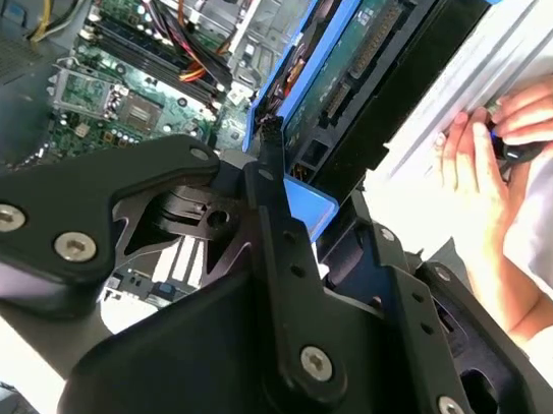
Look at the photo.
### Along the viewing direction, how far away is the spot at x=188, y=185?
Seen from the camera, the spot at x=188, y=185 lies at a depth of 105 mm.

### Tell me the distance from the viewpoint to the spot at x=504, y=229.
The z-distance from the camera to the spot at x=504, y=229 is 502 mm.

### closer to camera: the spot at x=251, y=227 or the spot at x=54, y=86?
Comparing the spot at x=251, y=227 with the spot at x=54, y=86, the nearer to the camera is the spot at x=251, y=227.

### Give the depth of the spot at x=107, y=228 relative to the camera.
The depth of the spot at x=107, y=228 is 73 mm.

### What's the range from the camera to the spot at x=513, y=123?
In this image, the depth of the spot at x=513, y=123 is roughly 433 mm.

